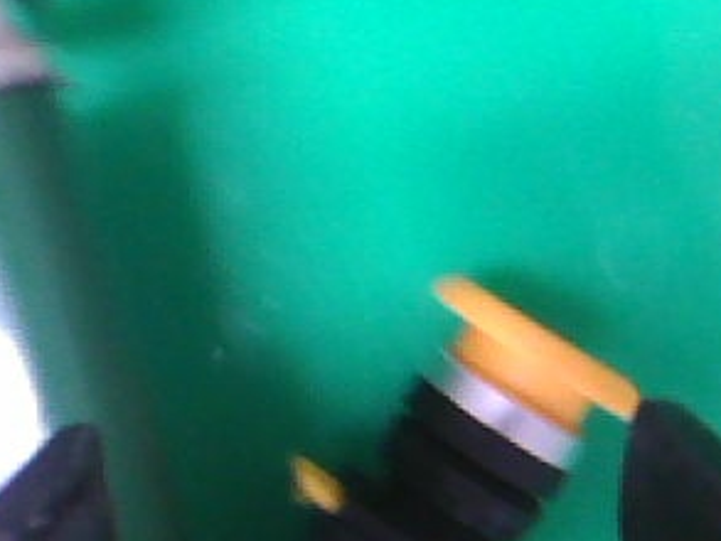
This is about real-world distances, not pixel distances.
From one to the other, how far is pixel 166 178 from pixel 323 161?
0.029 m

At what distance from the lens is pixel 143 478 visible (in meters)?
0.160

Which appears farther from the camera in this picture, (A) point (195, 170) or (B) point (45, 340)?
(A) point (195, 170)

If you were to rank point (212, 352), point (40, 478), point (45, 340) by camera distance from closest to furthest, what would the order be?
1. point (40, 478)
2. point (45, 340)
3. point (212, 352)

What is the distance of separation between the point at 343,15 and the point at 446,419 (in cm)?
7.7

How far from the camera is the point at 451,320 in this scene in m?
0.221

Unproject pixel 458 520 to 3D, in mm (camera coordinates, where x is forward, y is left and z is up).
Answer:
(194, -15, -39)

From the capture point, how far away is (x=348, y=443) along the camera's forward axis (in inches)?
8.65

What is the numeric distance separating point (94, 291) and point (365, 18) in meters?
0.087

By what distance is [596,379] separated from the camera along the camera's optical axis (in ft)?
0.641

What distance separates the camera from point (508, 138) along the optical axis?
0.222 meters

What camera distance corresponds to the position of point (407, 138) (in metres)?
0.222

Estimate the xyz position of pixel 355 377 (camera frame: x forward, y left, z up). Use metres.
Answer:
(0.220, 0.001, -0.019)

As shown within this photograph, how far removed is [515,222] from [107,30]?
0.271 ft

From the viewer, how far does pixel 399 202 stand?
8.72 inches

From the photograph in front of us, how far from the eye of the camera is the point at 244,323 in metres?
0.219

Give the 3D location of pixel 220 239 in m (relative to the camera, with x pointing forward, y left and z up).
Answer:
(0.219, 0.025, 0.006)

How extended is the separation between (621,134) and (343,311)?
61 millimetres

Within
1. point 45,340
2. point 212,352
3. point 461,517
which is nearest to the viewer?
point 45,340

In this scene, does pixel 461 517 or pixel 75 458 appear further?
pixel 461 517

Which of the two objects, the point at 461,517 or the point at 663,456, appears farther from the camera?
the point at 461,517

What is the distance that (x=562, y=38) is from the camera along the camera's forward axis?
0.731 feet

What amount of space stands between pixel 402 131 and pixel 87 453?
0.126 meters
